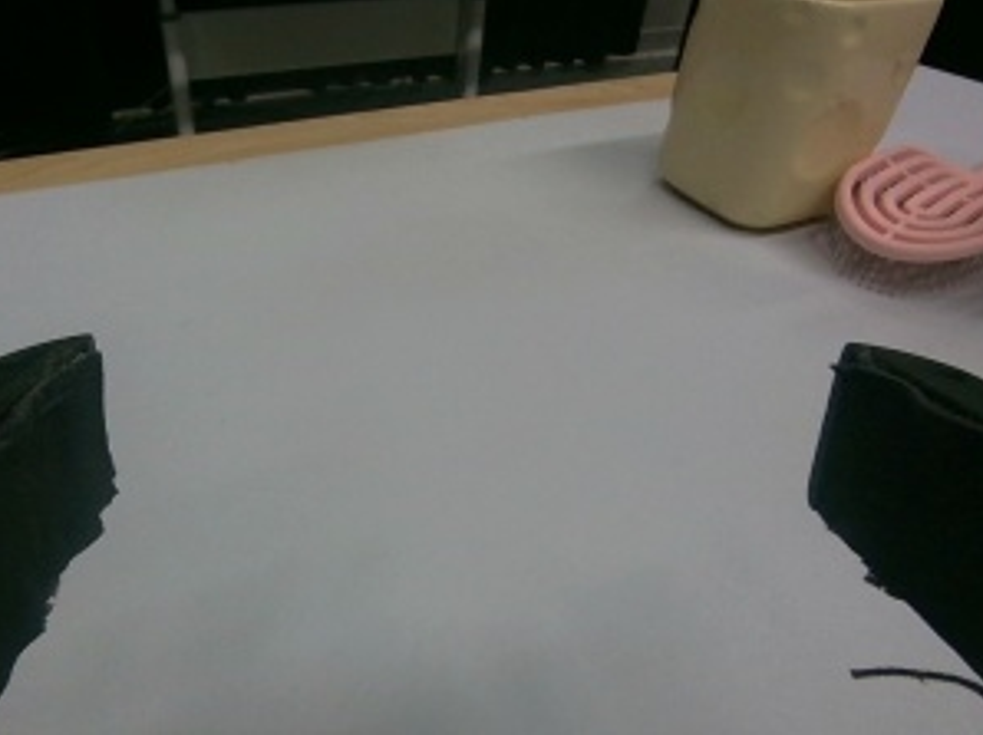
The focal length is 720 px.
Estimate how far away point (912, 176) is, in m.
0.347
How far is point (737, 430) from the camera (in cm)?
25.1
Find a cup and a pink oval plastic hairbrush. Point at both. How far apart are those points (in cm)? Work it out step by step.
Cup: at (806, 31), depth ≈ 30.3 cm
Pink oval plastic hairbrush: at (928, 212), depth ≈ 32.5 cm
Gap across the image ≈ 10.1 cm
Depth gap = 32.5 - 30.3 = 2.2 cm
Distance = sqrt(gap across the image^2 + depth gap^2) = sqrt(10.1^2 + 2.2^2) = 10.3 cm
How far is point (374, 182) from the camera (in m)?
0.397
